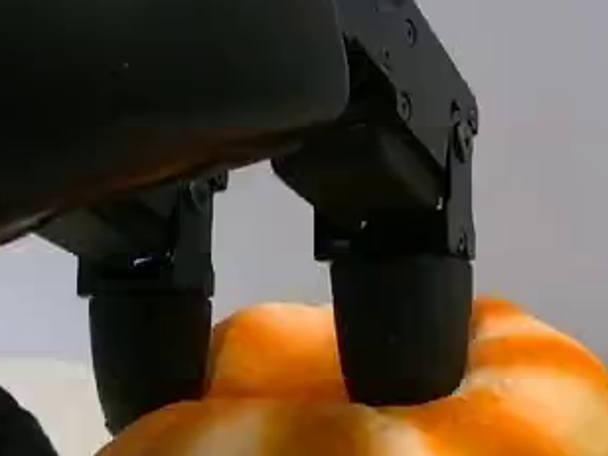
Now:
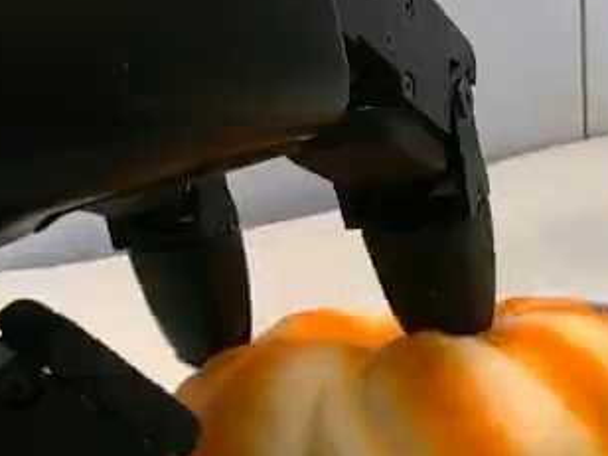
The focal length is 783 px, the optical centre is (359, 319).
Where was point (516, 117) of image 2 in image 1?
out of view
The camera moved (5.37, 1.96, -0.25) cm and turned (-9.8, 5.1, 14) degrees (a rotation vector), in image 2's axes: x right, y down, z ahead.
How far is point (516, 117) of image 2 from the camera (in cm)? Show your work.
Same point in image 1: out of view, so can't triangulate
Depth ≈ 53.0 cm
